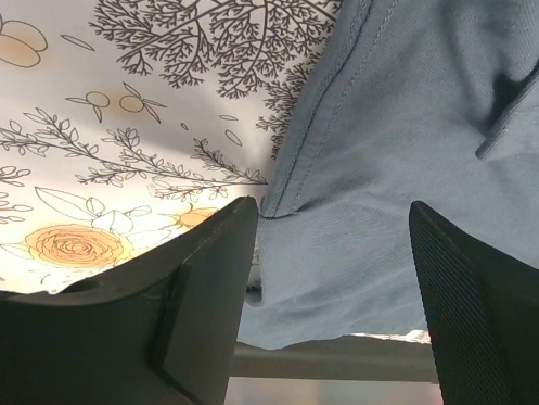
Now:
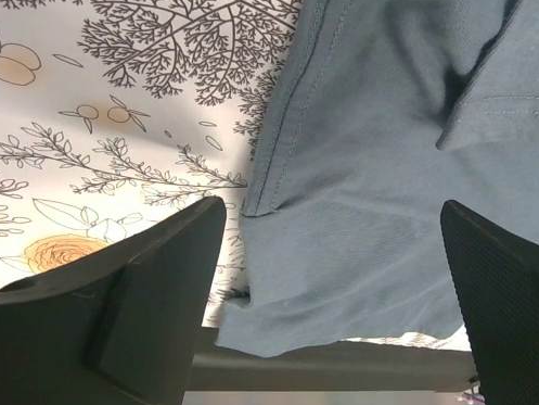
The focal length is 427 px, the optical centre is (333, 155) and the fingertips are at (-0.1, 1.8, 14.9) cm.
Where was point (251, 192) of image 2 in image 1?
[272, 192]
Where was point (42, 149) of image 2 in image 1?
[46, 136]
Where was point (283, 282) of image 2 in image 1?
[295, 281]
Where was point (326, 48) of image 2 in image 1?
[369, 42]
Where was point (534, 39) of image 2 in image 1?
out of view
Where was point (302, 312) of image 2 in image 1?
[309, 308]
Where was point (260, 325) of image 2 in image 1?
[267, 320]
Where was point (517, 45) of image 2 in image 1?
out of view
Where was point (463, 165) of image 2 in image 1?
[497, 172]
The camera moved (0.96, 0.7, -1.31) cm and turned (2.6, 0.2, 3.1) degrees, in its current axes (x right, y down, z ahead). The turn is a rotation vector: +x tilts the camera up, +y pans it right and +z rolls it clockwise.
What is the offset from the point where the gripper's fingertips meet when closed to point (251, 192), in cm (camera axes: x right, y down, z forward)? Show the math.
Same point in image 1: (272, 192)
Lens distortion: small
Without the rotation = (272, 192) rotated by (-2.6, -0.2, -3.1) degrees = (273, 215)
Parallax in y = 215 - 192 = 23 px
Pixels from centre = 215 - 155 = 60 px
Depth = (focal length · move down - pixels from centre · move ahead) / parallax = (427 · 0.7 - 60 · (-1.31)) / 23 = (298.9 - (-78.6)) / 23 = 377.5 / 23 = 16.4 cm
Right of the camera = (x - centre x) · depth / focal length = (251 - 333) · 16.4 / 427 = -3.1 cm
Down from the camera = (y - centre y) · depth / focal length = (192 - 155) · 16.4 / 427 = 1.4 cm
From the fingertips = (right, down, depth) - fingertips = (-3.1, 1.4, 16.4) - (-0.1, 1.8, 14.9) = (-3.0, -0.4, 1.5) cm
Would closing now pinch that exact spot? maybe
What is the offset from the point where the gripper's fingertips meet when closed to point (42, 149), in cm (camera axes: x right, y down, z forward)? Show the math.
Same point in image 1: (46, 136)
Lens distortion: small
Without the rotation = (46, 136) rotated by (-2.6, -0.2, -3.1) degrees = (44, 171)
Parallax in y = 171 - 149 = 22 px
Pixels from centre = 171 - 155 = 16 px
Depth = (focal length · move down - pixels from centre · move ahead) / parallax = (427 · 0.7 - 16 · (-1.31)) / 22 = (298.9 - (-20.96)) / 22 = 319.86 / 22 = 14.5 cm
Right of the camera = (x - centre x) · depth / focal length = (42 - 333) · 14.5 / 427 = -9.9 cm
Down from the camera = (y - centre y) · depth / focal length = (149 - 155) · 14.5 / 427 = -0.2 cm
From the fingertips = (right, down, depth) - fingertips = (-9.9, -0.2, 14.5) - (-0.1, 1.8, 14.9) = (-9.8, -2.0, -0.4) cm
Would closing now pinch that exact spot? no
